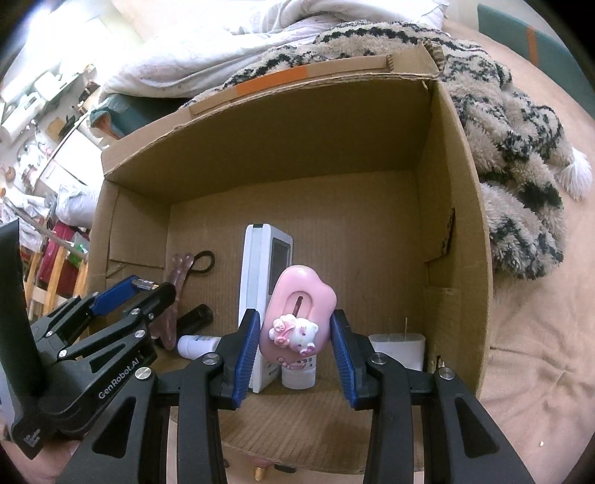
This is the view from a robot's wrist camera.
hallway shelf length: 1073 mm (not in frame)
From the camera's point of view, is point <114, 168> more than 9 cm away? Write 1 for yes and 0 for no. Answer: 1
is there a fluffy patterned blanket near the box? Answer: Yes, behind it and to the right.
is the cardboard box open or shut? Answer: Open at the top.
How far into the scene is point <438, 320>, counting from the camera? I need it in cm. Tell me briefly. Answer: About 11.6 cm from the camera.
Which of the pink cartoon-cat clip at <298, 317> and point <357, 143> is at the front, depth-wise? Answer in a sentence. Answer: Pretty sure it's the pink cartoon-cat clip at <298, 317>.
camera to point <286, 250> distance pls
I need it in cm. Answer in a sentence. Answer: It's roughly 18.1 cm from the lens.
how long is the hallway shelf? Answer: The hallway shelf is 1073 mm long.
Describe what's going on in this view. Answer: Black gripper jaws with blue pads are at a pink rounded item with a small white animal figure on it, above a cardboard box. The box holds a few other things, including a white rectangular device and some small white and dark items. It sits on a beige surface with a fluffy black-and-cream blanket behind it.
